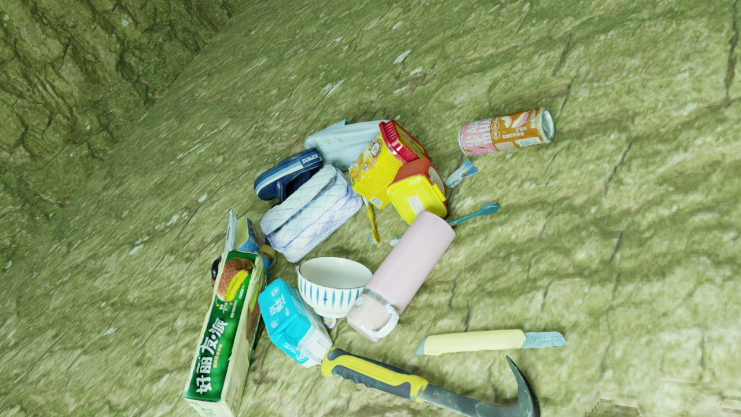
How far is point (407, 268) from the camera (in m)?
0.729
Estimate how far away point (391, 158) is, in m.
0.897
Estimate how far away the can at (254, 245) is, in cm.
106.7
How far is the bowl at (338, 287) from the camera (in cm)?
81.9
